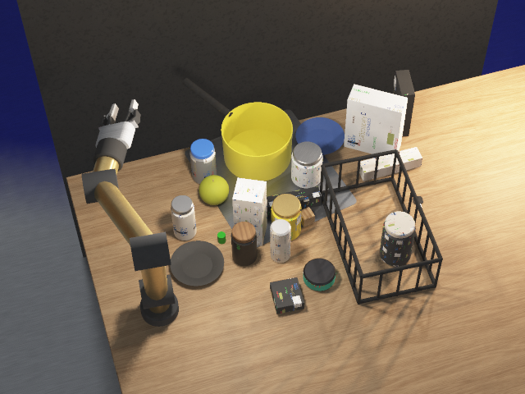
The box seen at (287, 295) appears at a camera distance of 2.74 m.
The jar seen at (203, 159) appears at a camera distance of 2.91 m.
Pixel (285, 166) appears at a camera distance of 3.02 m.
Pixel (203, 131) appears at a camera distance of 3.53 m.
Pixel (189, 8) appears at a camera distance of 3.08 m.
